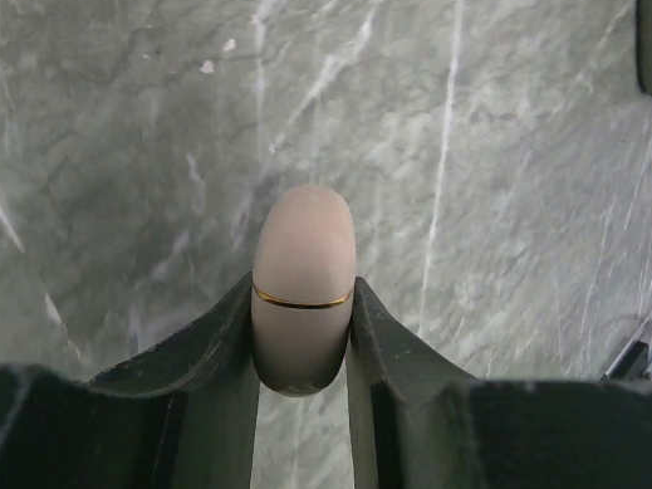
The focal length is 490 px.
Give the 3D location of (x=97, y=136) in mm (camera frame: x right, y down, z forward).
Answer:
(-64, -30, 136)

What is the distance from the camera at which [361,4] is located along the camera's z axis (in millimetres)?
184

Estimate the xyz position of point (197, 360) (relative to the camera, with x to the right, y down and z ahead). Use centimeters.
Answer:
(-2.2, 1.9, 8.4)

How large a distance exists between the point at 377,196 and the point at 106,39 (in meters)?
0.122

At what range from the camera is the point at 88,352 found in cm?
14.8

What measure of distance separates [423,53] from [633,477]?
208 millimetres

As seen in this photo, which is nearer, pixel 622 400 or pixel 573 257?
pixel 622 400

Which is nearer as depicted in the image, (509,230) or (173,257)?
(173,257)

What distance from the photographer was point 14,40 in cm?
11.8

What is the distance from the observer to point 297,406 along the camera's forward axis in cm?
21.1

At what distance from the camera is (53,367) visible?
0.142 m

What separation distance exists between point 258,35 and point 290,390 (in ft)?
0.374

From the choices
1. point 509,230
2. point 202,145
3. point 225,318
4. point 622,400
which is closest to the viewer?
point 622,400

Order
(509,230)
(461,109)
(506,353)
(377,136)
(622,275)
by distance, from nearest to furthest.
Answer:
(377,136)
(461,109)
(509,230)
(506,353)
(622,275)

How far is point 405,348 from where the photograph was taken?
0.295 ft

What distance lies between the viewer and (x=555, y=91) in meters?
0.294

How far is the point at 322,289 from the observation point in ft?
0.328

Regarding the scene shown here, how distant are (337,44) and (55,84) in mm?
99

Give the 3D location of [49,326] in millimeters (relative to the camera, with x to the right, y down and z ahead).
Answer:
(-78, 23, 139)

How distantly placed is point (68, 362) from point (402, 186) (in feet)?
0.486

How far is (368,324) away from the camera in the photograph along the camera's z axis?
0.102 metres

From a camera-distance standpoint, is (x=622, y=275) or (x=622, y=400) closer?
(x=622, y=400)
